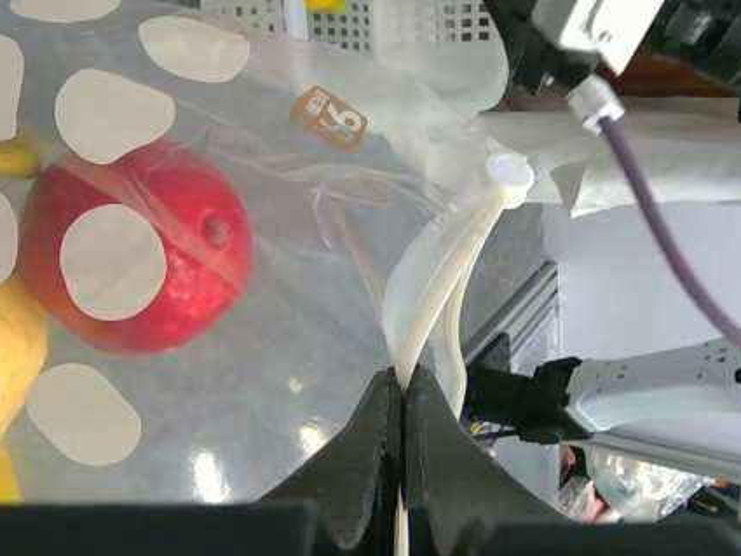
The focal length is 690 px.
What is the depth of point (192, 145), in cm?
19.7
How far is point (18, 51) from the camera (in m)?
0.198
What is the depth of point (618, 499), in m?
1.191
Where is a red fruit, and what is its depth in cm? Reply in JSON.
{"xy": [203, 250], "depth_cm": 19.1}
